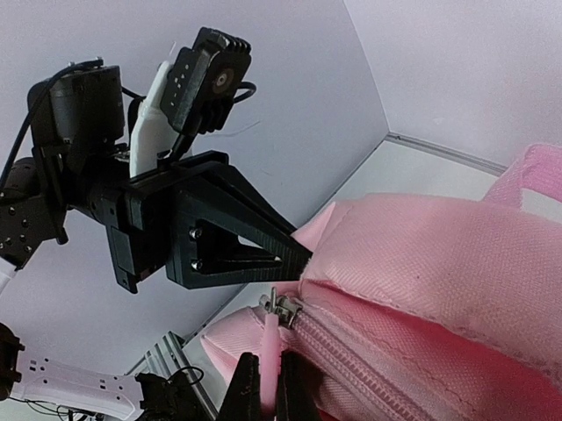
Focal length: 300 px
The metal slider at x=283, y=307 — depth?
about 9.1 centimetres
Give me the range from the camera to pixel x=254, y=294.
about 61.3 centimetres
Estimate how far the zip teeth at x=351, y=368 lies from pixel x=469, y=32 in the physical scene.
about 55.9 centimetres
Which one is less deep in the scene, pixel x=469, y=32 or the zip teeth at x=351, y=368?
the zip teeth at x=351, y=368
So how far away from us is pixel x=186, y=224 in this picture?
about 15.1 centimetres
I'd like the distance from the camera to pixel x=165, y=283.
about 55.3 centimetres
